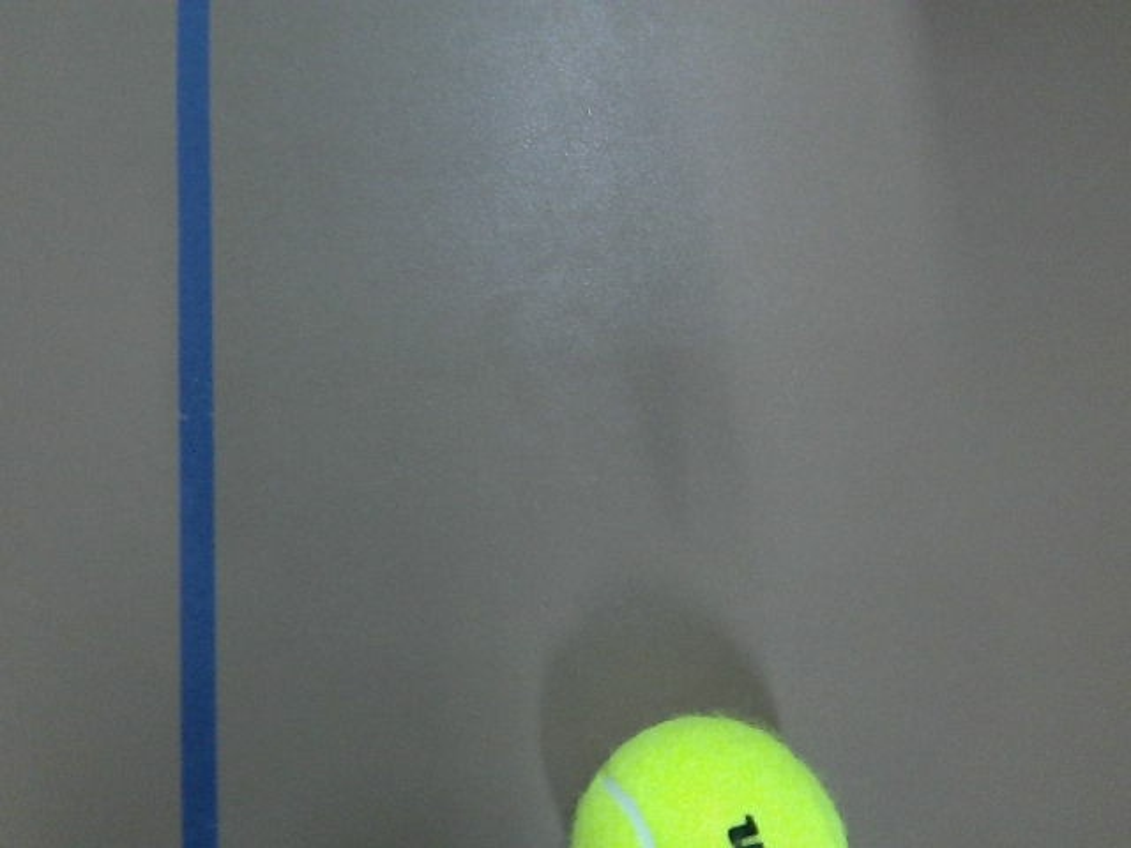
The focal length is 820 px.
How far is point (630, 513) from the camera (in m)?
0.249
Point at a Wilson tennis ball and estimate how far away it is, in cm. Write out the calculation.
Location: (704, 781)
Endpoints: (592, 781), (819, 781)
Apparent size = 819 - 592 = 227 px
Actual size: about 5.5 cm
Depth = focal length * actual size / apparent size = 820 * 5.5 / 227 = 19.9 cm
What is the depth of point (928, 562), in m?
0.252
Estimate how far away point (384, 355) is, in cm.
25.1
